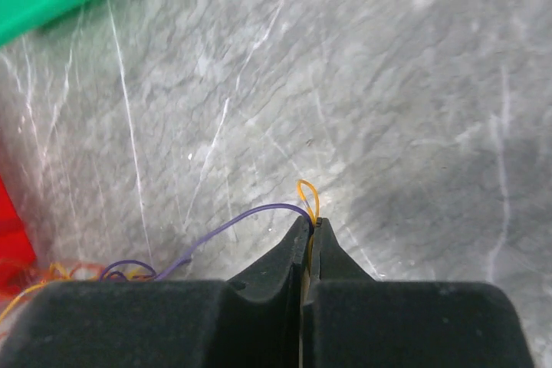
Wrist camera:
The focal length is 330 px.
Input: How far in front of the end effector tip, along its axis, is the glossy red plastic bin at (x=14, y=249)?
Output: 4.9 centimeters
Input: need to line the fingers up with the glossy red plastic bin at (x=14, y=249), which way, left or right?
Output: Left
